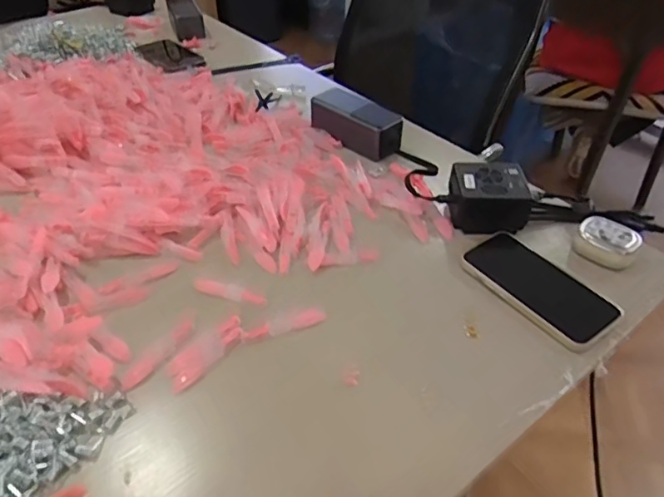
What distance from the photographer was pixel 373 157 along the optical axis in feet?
2.251

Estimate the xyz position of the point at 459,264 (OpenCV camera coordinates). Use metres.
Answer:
(0.128, 0.016, 0.536)

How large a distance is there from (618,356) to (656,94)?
0.739 metres

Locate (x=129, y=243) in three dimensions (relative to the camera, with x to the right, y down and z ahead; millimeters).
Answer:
(-207, -5, 547)

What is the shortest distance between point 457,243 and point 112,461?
1.234 feet

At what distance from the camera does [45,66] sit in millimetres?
810

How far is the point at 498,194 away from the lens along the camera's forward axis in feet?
1.826

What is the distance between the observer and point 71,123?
0.680 metres

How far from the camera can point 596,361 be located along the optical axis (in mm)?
457

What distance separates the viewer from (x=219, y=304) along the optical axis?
50.1 cm

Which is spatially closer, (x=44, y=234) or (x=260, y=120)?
(x=44, y=234)

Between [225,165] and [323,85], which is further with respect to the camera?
[323,85]

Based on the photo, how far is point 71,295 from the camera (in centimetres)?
51.0

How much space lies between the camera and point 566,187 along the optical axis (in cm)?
216.5

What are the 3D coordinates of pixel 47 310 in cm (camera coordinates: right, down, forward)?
(-25.5, 5.6, 48.0)

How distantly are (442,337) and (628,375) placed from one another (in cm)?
106.3

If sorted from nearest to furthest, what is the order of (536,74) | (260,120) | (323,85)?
1. (260,120)
2. (323,85)
3. (536,74)

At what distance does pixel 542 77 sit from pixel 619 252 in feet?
3.840

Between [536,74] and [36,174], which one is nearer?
[36,174]

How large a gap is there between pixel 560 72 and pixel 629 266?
47.15 inches

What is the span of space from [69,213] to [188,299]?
0.591ft

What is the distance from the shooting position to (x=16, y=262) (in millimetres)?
524

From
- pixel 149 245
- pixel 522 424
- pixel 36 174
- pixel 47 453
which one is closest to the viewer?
pixel 47 453
